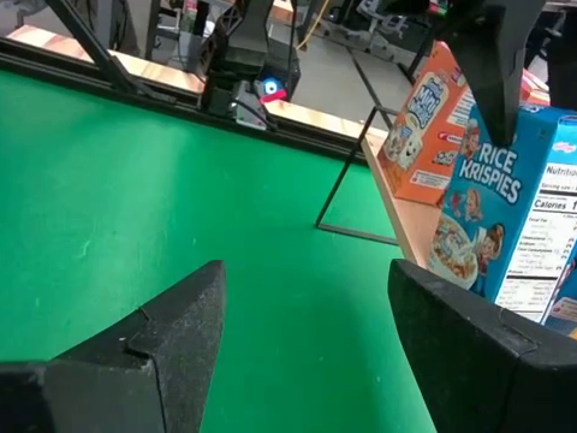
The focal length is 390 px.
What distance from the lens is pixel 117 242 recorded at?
1.308 ft

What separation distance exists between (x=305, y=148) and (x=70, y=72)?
385 mm

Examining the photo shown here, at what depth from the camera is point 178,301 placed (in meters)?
0.078

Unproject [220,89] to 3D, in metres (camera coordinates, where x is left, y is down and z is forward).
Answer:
(0.104, -0.194, 0.599)

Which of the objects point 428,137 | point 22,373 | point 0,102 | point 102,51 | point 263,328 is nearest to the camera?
point 22,373

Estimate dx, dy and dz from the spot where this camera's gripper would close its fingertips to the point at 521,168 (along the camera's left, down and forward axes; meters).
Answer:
(-0.117, -0.044, 0.104)

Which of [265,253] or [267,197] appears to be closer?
[265,253]

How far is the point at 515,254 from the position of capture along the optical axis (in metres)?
0.217

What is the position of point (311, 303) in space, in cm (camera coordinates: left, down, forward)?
(-2.5, 9.5, 42.7)

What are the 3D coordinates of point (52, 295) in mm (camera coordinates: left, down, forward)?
(204, 68, 333)

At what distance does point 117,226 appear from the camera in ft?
1.357

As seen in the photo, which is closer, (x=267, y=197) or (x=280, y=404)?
(x=280, y=404)

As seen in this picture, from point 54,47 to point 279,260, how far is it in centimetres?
54.6

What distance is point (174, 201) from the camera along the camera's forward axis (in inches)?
18.72

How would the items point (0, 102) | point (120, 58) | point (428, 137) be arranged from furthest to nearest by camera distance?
1. point (120, 58)
2. point (0, 102)
3. point (428, 137)

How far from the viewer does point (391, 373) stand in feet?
1.289

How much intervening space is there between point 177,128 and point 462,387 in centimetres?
58.7

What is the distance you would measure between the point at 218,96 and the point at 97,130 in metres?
0.183

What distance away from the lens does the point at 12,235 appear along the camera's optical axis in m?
0.363

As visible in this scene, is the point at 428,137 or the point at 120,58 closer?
the point at 428,137

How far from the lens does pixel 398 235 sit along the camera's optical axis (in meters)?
0.326

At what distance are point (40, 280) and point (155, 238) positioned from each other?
0.379 feet

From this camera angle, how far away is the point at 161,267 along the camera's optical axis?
0.394 meters

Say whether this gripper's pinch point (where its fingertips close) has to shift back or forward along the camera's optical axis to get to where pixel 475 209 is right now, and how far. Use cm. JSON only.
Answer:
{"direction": "forward", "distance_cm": 13.7}

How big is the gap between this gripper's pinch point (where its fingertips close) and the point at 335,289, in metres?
0.356

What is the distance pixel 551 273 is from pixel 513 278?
0.022 meters

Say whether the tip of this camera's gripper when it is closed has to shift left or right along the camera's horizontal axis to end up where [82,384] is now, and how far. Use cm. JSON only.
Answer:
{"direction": "left", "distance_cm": 3.0}
